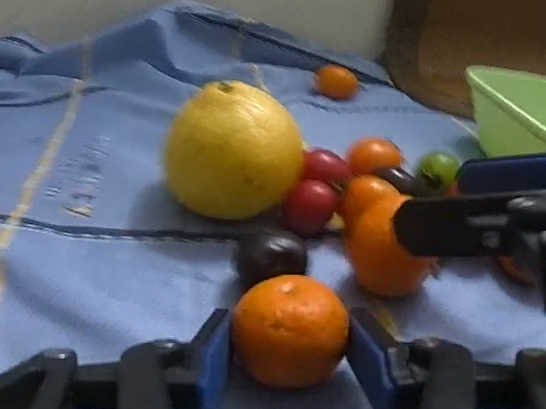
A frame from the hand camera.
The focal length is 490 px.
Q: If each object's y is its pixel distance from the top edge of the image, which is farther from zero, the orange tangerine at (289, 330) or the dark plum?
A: the orange tangerine
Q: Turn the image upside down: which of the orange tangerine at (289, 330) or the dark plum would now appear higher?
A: the orange tangerine
